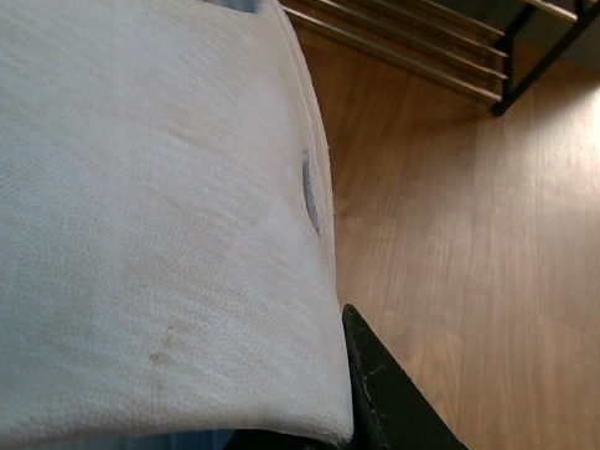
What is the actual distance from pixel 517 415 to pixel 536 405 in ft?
0.098

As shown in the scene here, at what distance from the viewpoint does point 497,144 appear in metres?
0.756

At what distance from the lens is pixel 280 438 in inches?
2.40

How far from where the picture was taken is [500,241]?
0.665 meters

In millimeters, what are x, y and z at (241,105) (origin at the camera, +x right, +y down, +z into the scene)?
(-9, -18, 75)

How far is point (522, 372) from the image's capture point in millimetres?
580

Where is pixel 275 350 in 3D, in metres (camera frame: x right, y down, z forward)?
(-0.003, 0.016, 0.064)

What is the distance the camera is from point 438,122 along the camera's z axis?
2.427ft

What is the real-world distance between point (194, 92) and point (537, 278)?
2.216 ft

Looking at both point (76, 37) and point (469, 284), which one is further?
point (469, 284)

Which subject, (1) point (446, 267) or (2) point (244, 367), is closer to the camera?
(2) point (244, 367)

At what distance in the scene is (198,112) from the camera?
0.226 ft

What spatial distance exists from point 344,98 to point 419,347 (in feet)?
1.179

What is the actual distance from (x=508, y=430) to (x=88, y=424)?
584mm

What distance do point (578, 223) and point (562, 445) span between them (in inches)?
12.67

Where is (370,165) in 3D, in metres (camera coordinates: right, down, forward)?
(0.094, -0.080, 0.664)

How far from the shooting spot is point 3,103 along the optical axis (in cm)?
6.0

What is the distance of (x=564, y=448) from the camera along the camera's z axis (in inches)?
21.65

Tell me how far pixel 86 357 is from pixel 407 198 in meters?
0.624

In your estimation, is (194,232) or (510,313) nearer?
(194,232)

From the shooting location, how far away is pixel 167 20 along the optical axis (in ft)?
0.240
